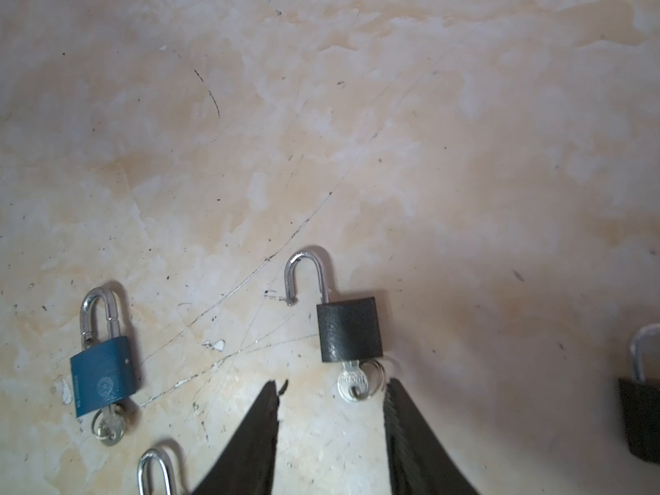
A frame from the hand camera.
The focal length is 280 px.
Operator: From the wrist camera's view, which side of the silver shackle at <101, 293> faces toward the gripper: left or right?
Robot: Right
Operator: Suppose the picture is rotated 270 degrees counterclockwise. Is the silver shackle then in the bottom or top half?
Robot: Top
Operator: After a 90-degree counterclockwise rotation of the image, is the blue padlock at <101, 366> positioned below or above the small key at <352, 382>?
Robot: Below
Operator: Packing a shelf left to right in the order shown in the photo, does the blue padlock at <101, 366> go in after or before the black padlock at <349, 331>?
Robot: Before
